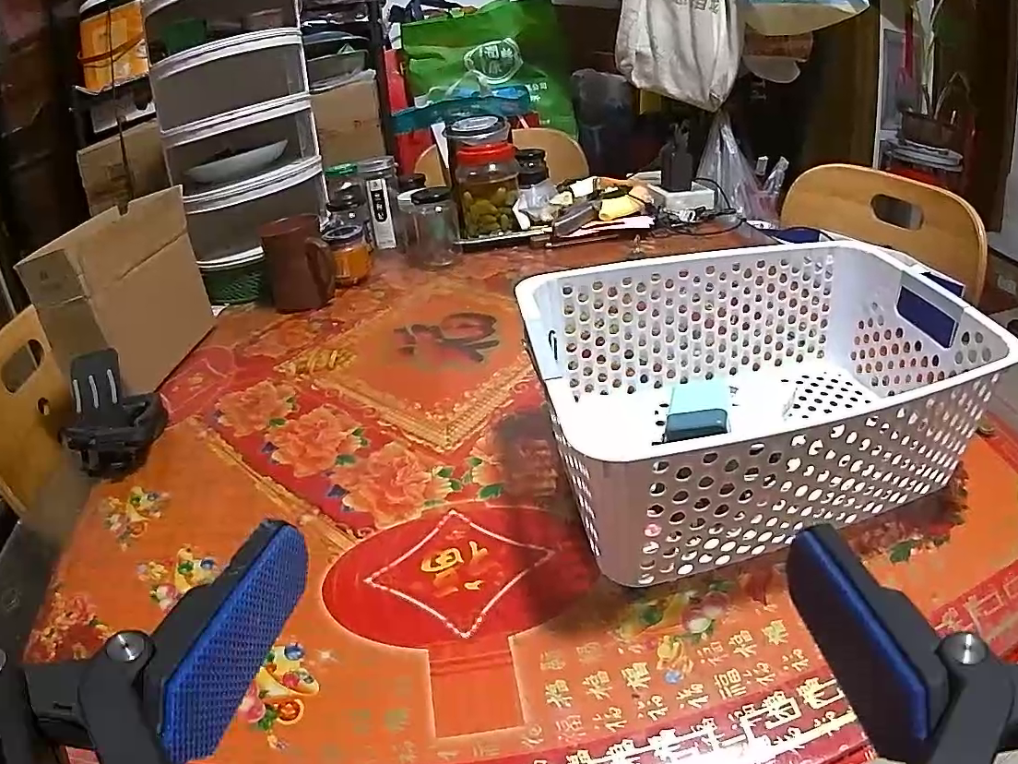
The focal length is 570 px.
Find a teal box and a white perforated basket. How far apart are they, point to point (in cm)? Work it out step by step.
Teal box: pixel (697, 411), depth ≈ 38.7 cm
White perforated basket: pixel (785, 481), depth ≈ 28.2 cm
Difference in the image plane ≈ 3.7 cm
Depth difference = 38.7 - 28.2 = 10.5 cm
Distance = sqrt(difference in the image plane^2 + depth difference^2) = sqrt(3.7^2 + 10.5^2) = 11.1 cm
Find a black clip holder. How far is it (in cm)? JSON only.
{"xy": [109, 416], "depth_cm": 44.9}
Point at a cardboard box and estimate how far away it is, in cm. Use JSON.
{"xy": [121, 296], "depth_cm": 52.6}
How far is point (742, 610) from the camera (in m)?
0.32
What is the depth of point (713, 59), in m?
0.97
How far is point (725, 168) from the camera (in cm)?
117.1
